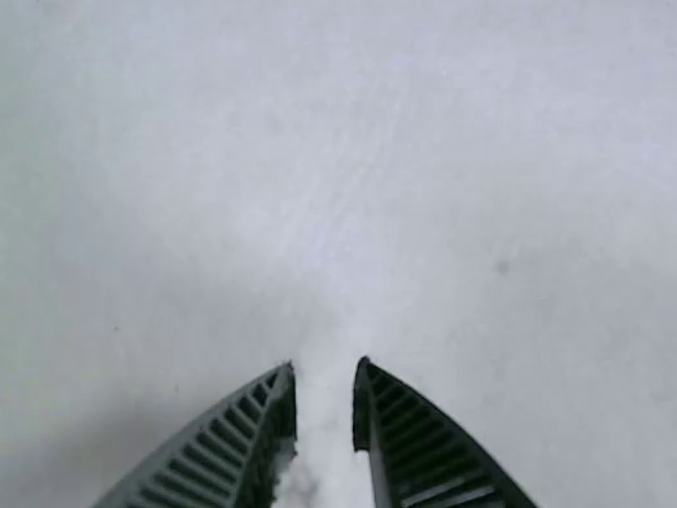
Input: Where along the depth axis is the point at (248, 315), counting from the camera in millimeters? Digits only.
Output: 161
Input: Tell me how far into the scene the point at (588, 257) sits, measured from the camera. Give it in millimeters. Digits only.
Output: 187
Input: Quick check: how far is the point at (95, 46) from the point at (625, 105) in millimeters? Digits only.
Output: 180
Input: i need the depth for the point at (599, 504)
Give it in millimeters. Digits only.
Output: 160
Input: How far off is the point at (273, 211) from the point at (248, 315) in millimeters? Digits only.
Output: 33
